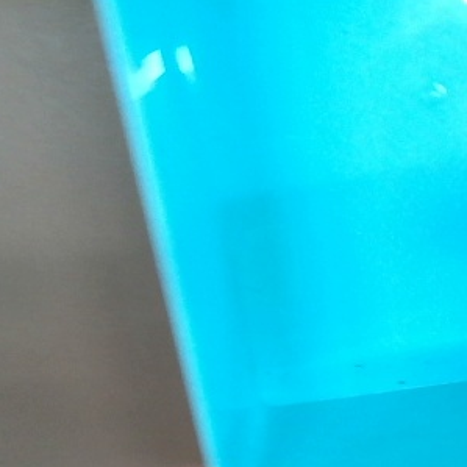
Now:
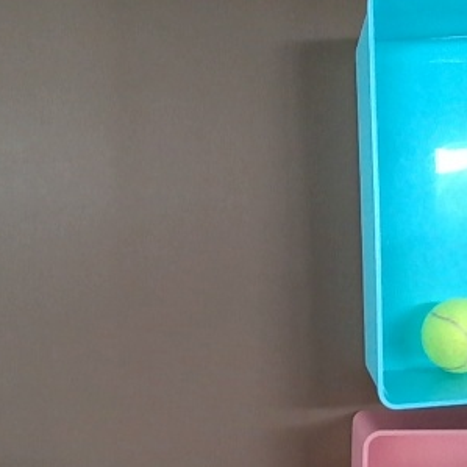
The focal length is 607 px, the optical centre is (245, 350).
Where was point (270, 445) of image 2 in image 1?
out of view
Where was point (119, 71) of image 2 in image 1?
out of view
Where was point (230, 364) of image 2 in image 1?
[39, 418]
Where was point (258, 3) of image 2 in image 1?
out of view
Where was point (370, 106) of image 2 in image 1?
out of view
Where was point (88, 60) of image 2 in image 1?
out of view
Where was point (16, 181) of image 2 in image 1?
out of view
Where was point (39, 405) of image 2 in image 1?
out of view
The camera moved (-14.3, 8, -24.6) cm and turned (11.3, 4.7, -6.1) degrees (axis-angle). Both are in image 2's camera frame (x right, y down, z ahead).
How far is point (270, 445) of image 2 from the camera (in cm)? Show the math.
Match in image 1: out of view, so can't triangulate
Depth ~ 58.9 cm
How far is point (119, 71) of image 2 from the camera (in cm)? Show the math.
Match in image 1: out of view, so can't triangulate
Depth ~ 53.7 cm
